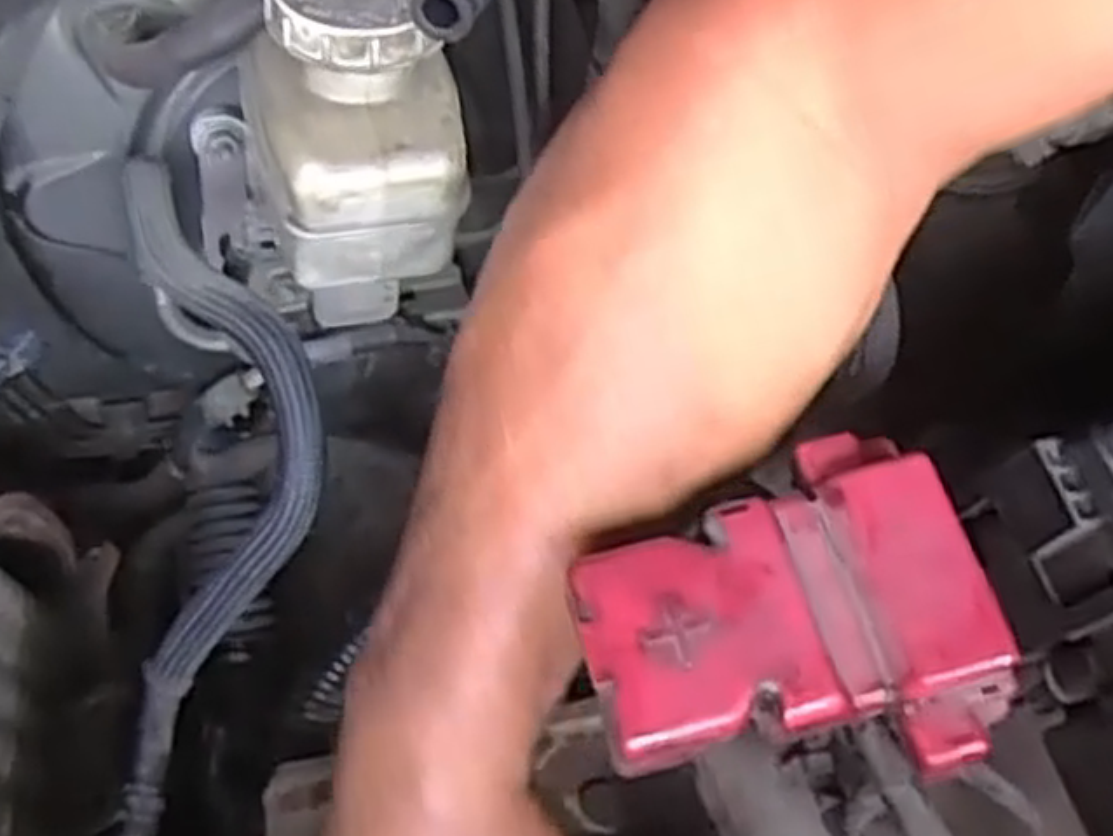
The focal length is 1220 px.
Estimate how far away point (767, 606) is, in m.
0.288
